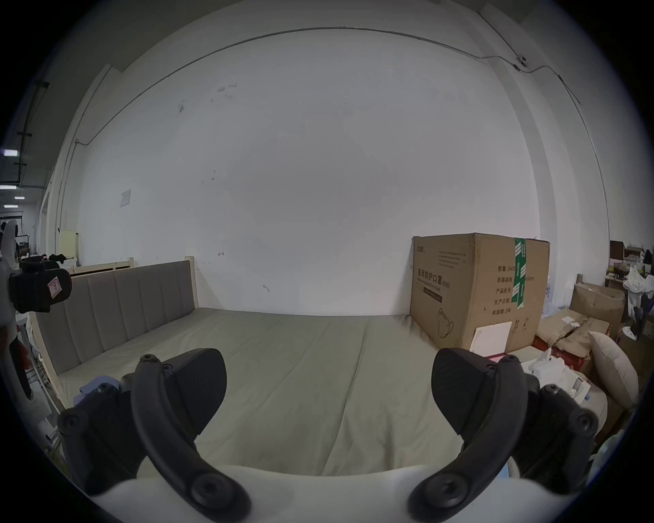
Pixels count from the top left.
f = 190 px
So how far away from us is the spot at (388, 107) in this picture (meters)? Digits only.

1.039

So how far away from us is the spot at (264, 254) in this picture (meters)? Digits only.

1.185

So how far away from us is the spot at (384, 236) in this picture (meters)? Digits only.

1.141

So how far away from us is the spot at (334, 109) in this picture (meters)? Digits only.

1.067

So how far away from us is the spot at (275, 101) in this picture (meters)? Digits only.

1.080

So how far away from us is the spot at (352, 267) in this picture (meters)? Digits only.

1.167

